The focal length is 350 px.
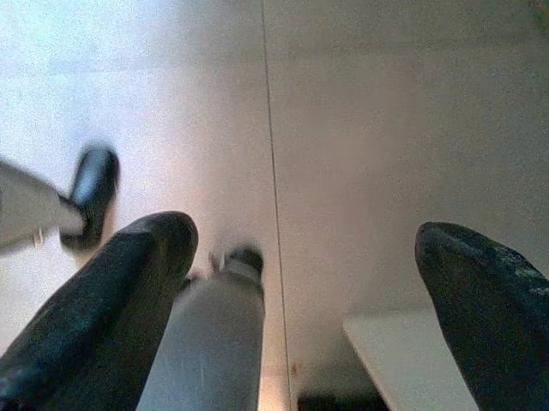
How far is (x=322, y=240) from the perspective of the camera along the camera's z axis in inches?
24.25

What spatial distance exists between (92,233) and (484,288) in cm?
63.1

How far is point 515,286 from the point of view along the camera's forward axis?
6.5 cm

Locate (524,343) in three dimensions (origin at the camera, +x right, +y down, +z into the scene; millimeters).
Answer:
(45, 26, 62)

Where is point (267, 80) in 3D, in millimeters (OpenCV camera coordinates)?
(-13, -212, 607)

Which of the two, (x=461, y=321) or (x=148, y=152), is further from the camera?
(x=148, y=152)

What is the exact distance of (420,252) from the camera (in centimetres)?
9.9

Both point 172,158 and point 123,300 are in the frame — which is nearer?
point 123,300

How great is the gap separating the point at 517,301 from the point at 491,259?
0.011 m

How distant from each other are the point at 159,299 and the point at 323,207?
0.545 metres

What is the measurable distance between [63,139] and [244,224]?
1.133 ft

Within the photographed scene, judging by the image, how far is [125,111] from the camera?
0.605 meters

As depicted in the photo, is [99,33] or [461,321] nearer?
[461,321]

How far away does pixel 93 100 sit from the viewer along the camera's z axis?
0.603 metres

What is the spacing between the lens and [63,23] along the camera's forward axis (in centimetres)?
59.7

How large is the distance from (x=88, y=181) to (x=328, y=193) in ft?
1.358

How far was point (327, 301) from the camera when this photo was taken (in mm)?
618

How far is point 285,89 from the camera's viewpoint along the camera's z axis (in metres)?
0.603

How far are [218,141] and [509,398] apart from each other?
578mm

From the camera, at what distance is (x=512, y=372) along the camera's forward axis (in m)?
0.066

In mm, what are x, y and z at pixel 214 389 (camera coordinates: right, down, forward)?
(-22, 70, 128)
